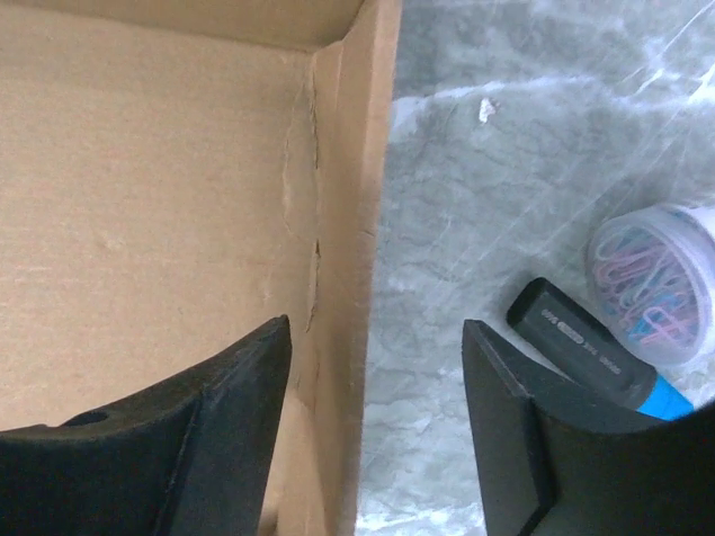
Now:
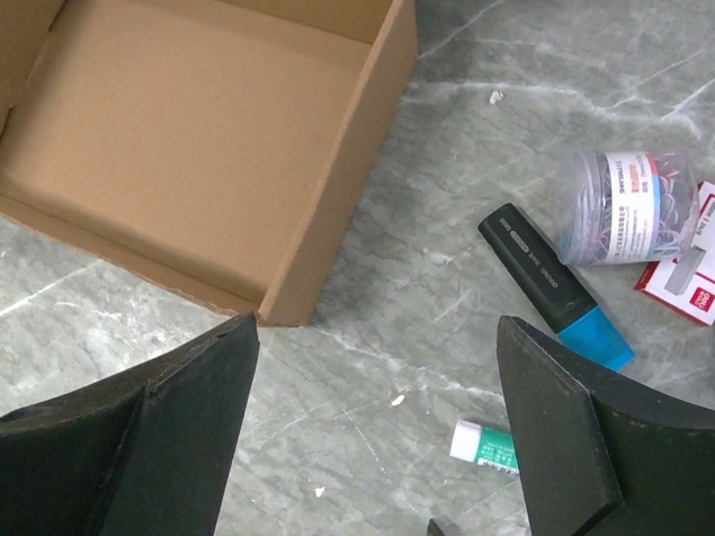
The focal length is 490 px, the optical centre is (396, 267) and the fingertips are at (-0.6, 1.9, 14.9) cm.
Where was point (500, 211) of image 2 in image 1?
[535, 294]
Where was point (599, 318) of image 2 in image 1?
[663, 388]
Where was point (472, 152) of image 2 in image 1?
[472, 210]
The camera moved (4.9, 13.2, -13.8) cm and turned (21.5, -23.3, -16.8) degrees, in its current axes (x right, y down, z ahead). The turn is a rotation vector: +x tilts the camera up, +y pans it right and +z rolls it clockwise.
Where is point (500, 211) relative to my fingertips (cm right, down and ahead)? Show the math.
In image 1: (535, 294)
Lens distortion: small
With the camera's turn undone = (535, 294) rotated by (-21.5, 23.3, 16.8) degrees = (779, 621)
Shift in y = 621 - 211 = 410 px
Pixels from centre = 621 - 267 = 354 px
Depth = (focal length * move down - pixels from centre * move ahead) / shift = (490 * 13.2 - 354 * (-13.8)) / 410 = (6468 - (-4885.2)) / 410 = 11353.2 / 410 = 27.7 cm
Right of the camera = (x - centre x) * depth / focal length = (500 - 396) * 27.7 / 490 = 5.9 cm
Down from the camera = (y - centre y) * depth / focal length = (211 - 267) * 27.7 / 490 = -3.2 cm
From the fingertips = (right, down, depth) - fingertips = (5.9, -3.2, 27.7) - (-0.6, 1.9, 14.9) = (6.5, -5.1, 12.8) cm
If I closed now, would that point be between the fingertips? no
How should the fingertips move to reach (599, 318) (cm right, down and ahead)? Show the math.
In image 1: (663, 388)
Lens distortion: small
With the camera's turn undone = (663, 388) rotated by (-21.5, 23.3, 16.8) degrees = (1046, 933)
Shift in y = 933 - 318 = 615 px
Pixels from centre = 933 - 267 = 666 px
Depth = (focal length * move down - pixels from centre * move ahead) / shift = (490 * 13.2 - 666 * (-13.8)) / 615 = (6468 - (-9190.8)) / 615 = 15658.8 / 615 = 25.5 cm
Right of the camera = (x - centre x) * depth / focal length = (599 - 396) * 25.5 / 490 = 10.6 cm
Down from the camera = (y - centre y) * depth / focal length = (318 - 267) * 25.5 / 490 = 2.7 cm
From the fingertips = (right, down, depth) - fingertips = (10.6, 2.7, 25.5) - (-0.6, 1.9, 14.9) = (11.2, 0.8, 10.6) cm
If I closed now, would that point be between the fingertips? no
